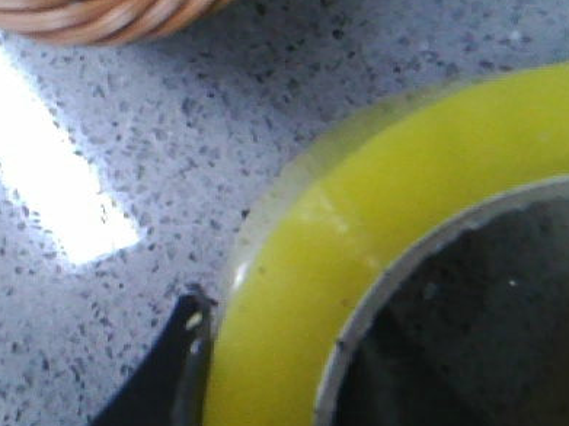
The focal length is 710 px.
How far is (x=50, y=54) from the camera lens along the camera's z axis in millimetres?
160

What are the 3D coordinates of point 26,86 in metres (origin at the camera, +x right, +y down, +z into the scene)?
(-0.059, -0.029, 0.160)

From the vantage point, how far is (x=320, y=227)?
0.297 feet

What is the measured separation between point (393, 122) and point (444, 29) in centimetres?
8.2

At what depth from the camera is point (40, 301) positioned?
0.541 ft

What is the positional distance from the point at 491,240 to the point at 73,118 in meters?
0.101

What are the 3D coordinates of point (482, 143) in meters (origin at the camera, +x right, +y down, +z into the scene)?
(0.025, -0.009, 0.090)

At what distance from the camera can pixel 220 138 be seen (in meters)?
0.164

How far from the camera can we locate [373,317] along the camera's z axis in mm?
91

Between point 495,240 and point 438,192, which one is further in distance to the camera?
point 495,240

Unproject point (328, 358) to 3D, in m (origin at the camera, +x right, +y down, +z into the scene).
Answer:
(0.005, 0.018, 0.093)

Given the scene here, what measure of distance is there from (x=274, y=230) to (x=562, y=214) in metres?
0.101

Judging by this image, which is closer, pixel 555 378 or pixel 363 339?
pixel 363 339

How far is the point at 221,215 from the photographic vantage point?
0.543 feet

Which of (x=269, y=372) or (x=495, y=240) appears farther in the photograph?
(x=495, y=240)

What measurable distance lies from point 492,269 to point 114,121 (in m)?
0.095

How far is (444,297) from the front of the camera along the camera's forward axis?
172 mm

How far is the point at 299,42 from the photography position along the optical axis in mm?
163

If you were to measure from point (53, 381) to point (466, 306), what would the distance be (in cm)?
9.8

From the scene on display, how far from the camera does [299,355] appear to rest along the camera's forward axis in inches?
3.56
